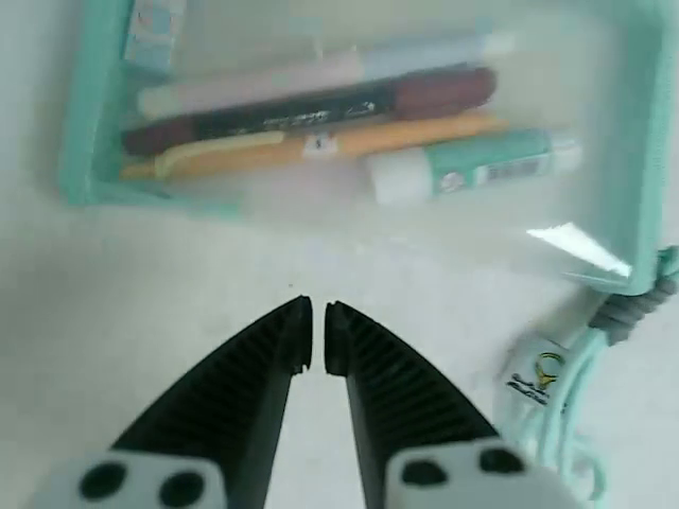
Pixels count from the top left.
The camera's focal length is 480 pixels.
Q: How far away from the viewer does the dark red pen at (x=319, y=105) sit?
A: It's about 7.4 inches away.
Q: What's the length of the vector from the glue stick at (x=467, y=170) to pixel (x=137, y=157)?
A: Roughly 5.1 inches.
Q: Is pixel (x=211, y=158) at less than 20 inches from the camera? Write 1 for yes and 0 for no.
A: 1
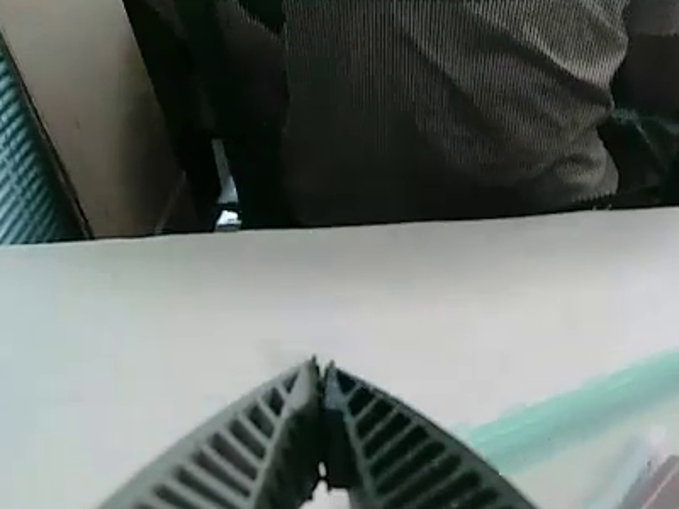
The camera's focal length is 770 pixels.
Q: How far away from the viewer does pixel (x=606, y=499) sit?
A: It's about 12.8 inches away.
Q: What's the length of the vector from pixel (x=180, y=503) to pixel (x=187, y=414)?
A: Roughly 10.9 inches.
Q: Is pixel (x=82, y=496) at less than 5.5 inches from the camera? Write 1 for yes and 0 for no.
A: 0
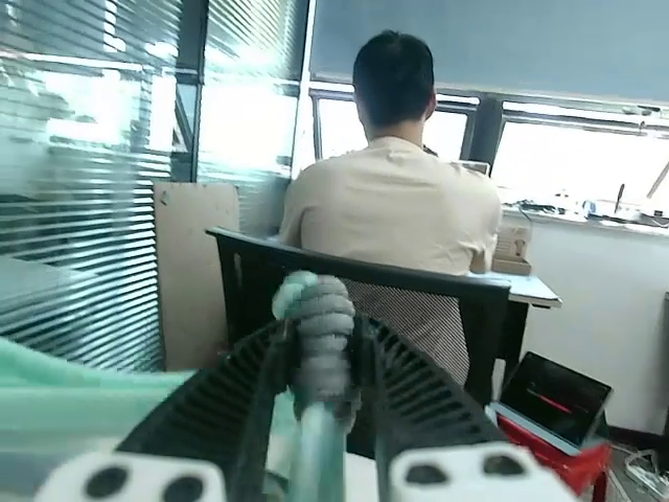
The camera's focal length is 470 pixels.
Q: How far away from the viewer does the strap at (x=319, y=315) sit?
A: It's about 5.3 inches away.
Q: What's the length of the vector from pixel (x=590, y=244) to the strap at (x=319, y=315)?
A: Roughly 93.5 inches.
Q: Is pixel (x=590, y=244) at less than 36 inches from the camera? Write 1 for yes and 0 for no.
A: 0
